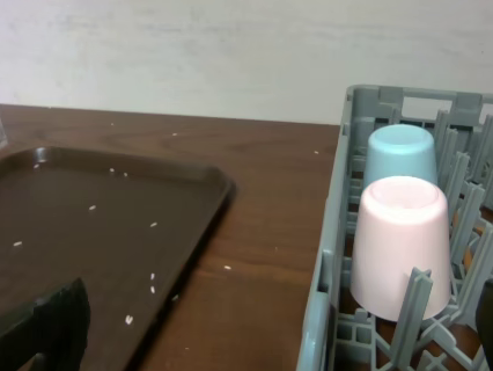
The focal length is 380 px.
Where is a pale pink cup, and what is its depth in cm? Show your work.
Pixel: (400, 244)
Edge pixels: (353, 248), (448, 248)
Size in the image = 448 - 353 = 95 px
Actual size ≈ 6.2 cm
Distance = focal length × actual size / size in the image = 380 × 6.2 / 95 = 24.8 cm
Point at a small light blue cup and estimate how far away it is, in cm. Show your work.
Pixel: (400, 154)
Edge pixels: (367, 157), (434, 152)
Size in the image = √((434 - 367)² + (157 - 152)²) = 67 px
Actual size ≈ 5.5 cm
Distance = focal length × actual size / size in the image = 380 × 5.5 / 67 = 31.2 cm
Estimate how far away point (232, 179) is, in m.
0.467
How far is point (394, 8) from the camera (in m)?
0.525
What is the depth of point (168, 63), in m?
0.600
